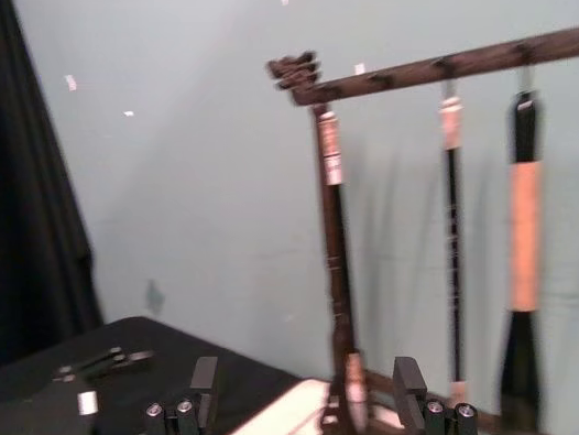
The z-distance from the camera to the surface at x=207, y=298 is 67 centimeters.
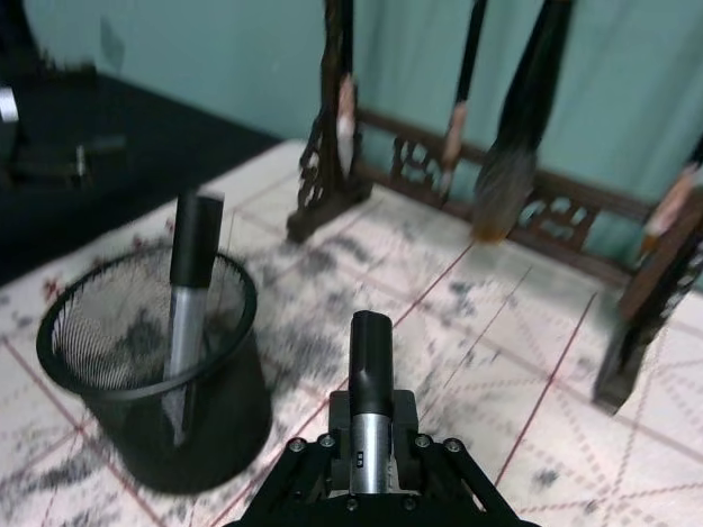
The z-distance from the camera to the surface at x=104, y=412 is 16 centimeters.
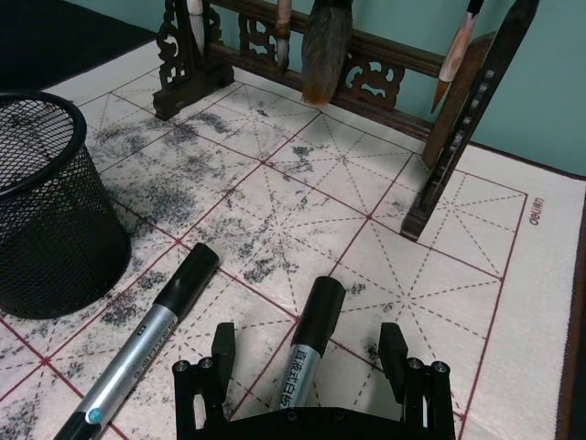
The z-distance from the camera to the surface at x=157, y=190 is 28 centimeters.
